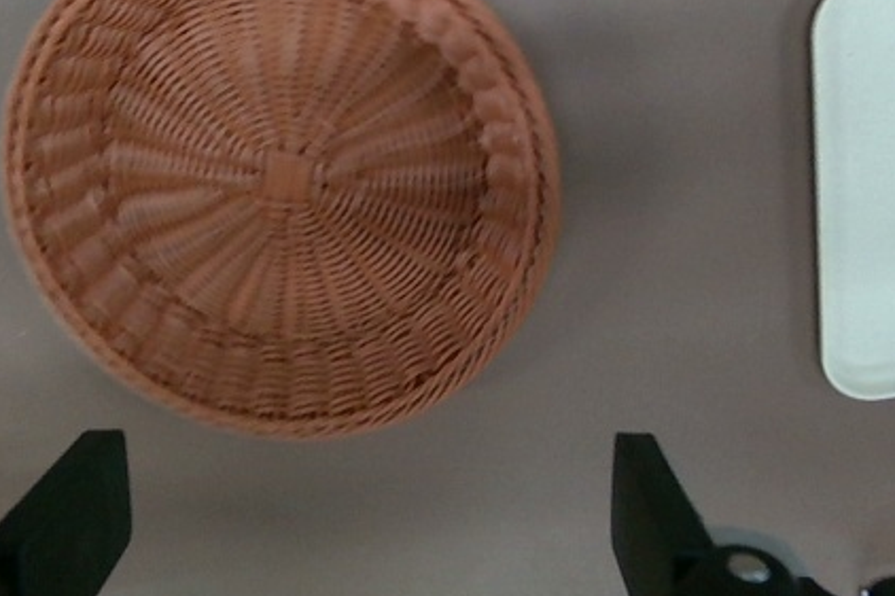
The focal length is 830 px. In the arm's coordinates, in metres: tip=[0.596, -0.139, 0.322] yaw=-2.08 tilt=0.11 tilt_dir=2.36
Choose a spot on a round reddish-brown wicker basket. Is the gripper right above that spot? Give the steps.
Round reddish-brown wicker basket: at (285, 170)
Going straight down, the gripper lands at: (429, 124)
Offset right in the image ≈ -0.084 m
Offset up in the image ≈ -0.028 m
Image right, in the arm's axes = (cos(yaw), sin(yaw)) = (cos(-2.08), sin(-2.08)) = (-0.487, -0.873)
Image up, in the arm's axes = (-sin(yaw), cos(yaw)) = (0.873, -0.487)
Move = offset right * image right + offset up * image up = -0.084 * (-0.487, -0.873) + (-0.028) * (0.873, -0.487) = (0.016, 0.087) m
Goal = tip + move = (0.596, -0.139) + (0.016, 0.087) = (0.612, -0.052) m
Distance to move = sqrt(0.016^2 + 0.087^2) = 0.088 m
Lined up (within 0.02 m)? 0.088 >= 0.02, so no
